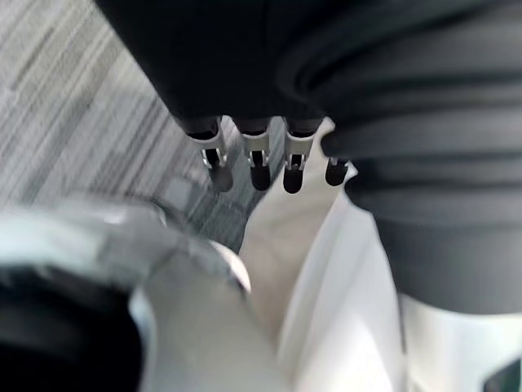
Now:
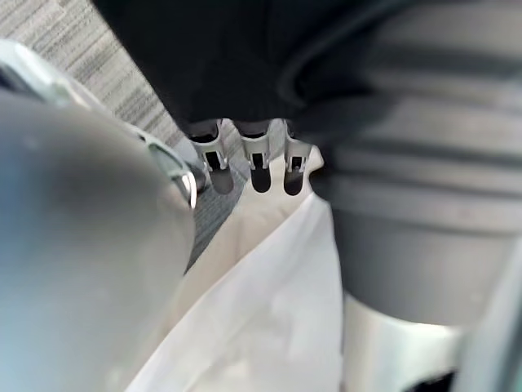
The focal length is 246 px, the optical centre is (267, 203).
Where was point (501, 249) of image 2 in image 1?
out of view
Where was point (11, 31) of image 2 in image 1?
out of view
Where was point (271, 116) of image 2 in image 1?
on the gripper
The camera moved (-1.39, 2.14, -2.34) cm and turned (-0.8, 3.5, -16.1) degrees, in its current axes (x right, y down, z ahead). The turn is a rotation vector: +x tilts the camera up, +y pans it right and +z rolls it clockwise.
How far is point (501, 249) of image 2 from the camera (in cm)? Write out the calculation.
Match in image 1: out of view, so can't triangulate
Estimated depth ≈ 6.0 cm
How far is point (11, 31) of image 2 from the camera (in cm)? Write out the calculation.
Match in image 1: out of view, so can't triangulate
Estimated depth ≈ 62.9 cm
